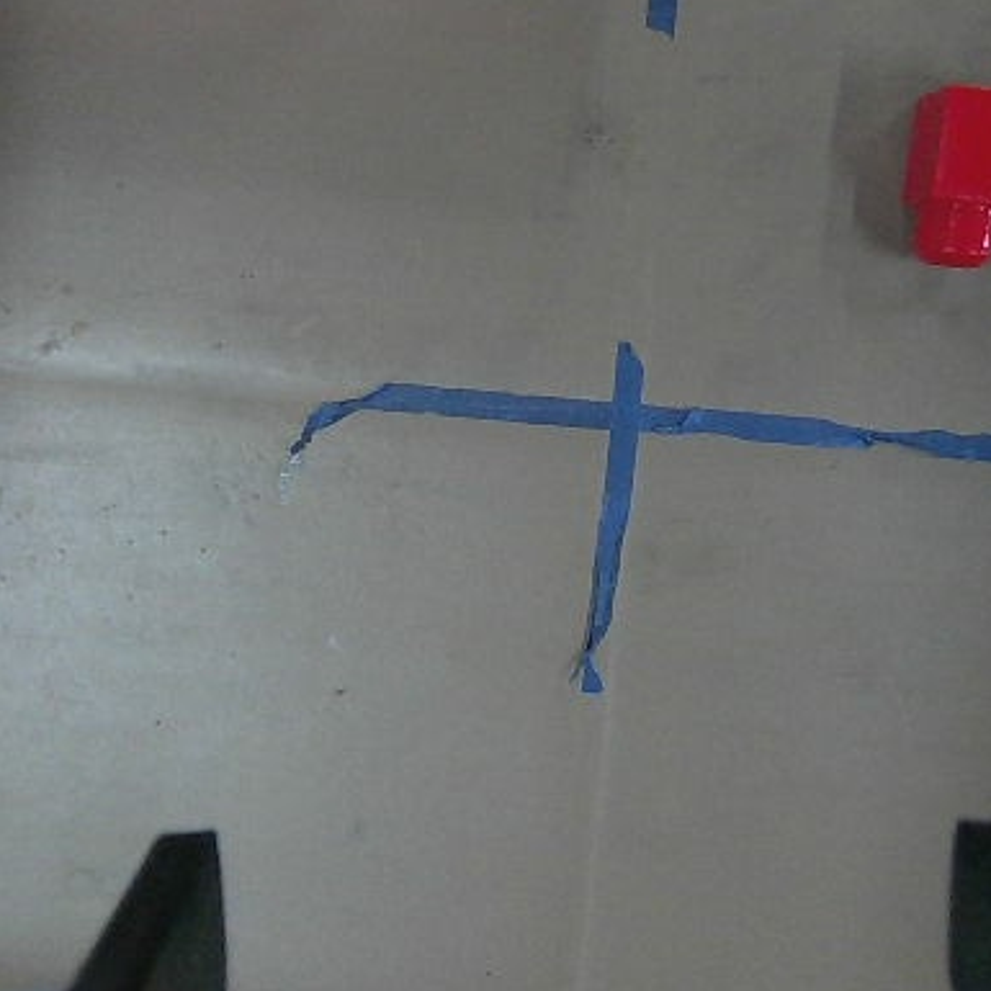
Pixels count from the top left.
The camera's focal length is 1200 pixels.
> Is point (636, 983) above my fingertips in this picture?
no
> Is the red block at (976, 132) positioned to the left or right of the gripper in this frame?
right
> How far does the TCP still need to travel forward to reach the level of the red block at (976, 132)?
around 0.243 meters
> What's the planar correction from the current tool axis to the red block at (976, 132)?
0.144 meters right, then 0.126 meters up
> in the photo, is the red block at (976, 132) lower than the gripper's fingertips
no
